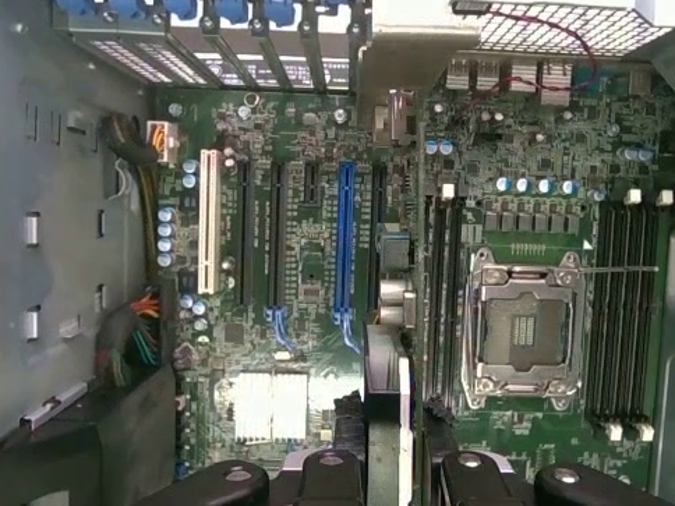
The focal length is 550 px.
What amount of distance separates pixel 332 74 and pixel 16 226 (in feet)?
0.545

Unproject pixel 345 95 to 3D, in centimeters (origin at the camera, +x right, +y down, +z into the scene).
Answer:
(0.5, -9.7, 33.6)

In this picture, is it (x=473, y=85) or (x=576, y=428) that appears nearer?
(x=473, y=85)

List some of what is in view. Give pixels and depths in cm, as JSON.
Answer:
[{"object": "motherboard", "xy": [533, 184], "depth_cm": 33.6}, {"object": "processor socket", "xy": [522, 331], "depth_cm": 34.2}, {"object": "gpu", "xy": [388, 442], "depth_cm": 12.7}]

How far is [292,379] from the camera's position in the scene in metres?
0.345

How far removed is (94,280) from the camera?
0.281 meters

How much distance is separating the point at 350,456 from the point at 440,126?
260mm

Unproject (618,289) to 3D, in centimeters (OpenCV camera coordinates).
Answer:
(17.8, 2.3, 33.8)

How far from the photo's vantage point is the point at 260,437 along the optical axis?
1.141 feet

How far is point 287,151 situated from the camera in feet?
1.110

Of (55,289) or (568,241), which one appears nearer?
(55,289)

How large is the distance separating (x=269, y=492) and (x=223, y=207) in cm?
25.5

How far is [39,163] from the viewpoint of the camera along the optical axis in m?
0.228

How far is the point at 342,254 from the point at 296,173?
57 mm

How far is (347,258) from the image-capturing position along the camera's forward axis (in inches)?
13.34

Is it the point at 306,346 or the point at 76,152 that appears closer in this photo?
the point at 76,152

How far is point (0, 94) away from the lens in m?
0.200

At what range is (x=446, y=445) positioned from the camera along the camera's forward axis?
121 mm
